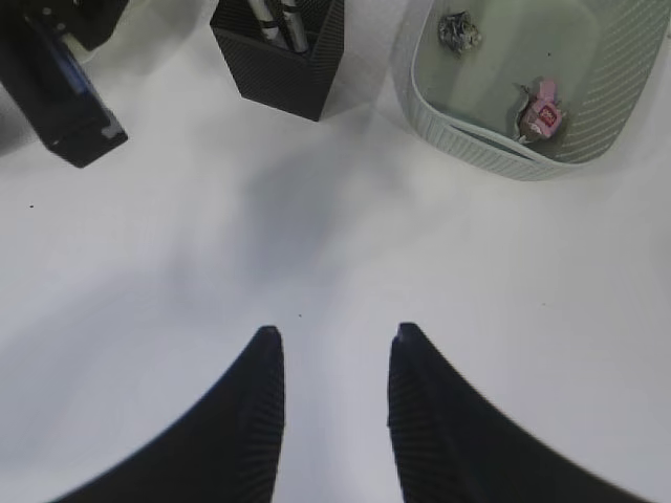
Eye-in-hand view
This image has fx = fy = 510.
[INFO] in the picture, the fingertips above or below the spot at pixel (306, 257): below
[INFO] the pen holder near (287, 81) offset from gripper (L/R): 2.7 centimetres to the left
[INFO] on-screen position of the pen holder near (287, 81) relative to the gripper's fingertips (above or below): above
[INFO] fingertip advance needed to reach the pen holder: 29.5 centimetres
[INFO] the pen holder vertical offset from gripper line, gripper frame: 1.6 centimetres up
